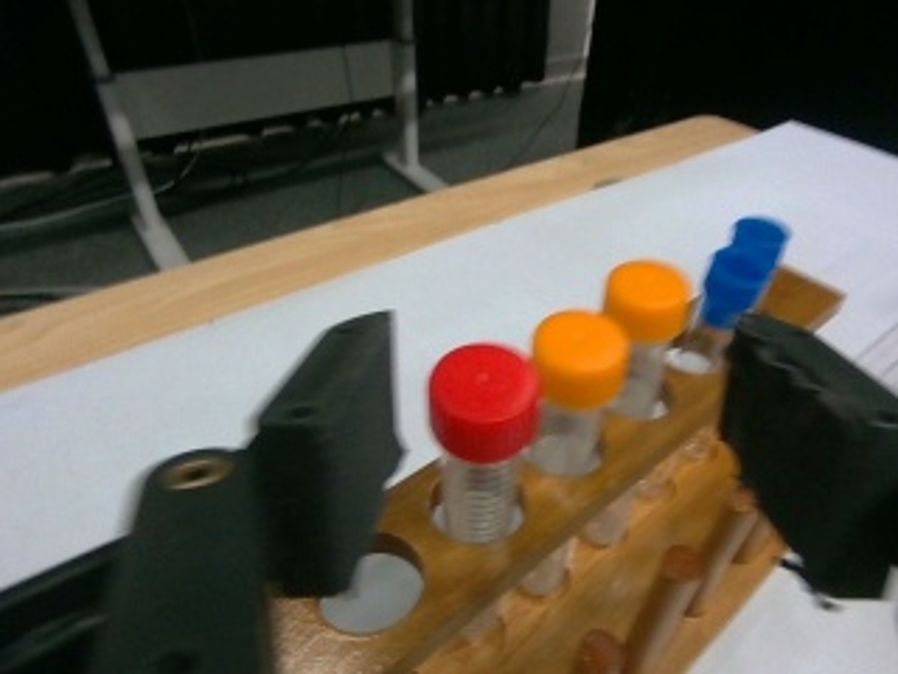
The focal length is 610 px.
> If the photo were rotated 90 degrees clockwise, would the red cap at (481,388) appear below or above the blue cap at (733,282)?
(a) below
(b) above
b
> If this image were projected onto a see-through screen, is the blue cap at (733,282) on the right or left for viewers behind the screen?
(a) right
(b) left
b
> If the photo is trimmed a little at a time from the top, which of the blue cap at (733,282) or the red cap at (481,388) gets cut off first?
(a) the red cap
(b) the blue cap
b
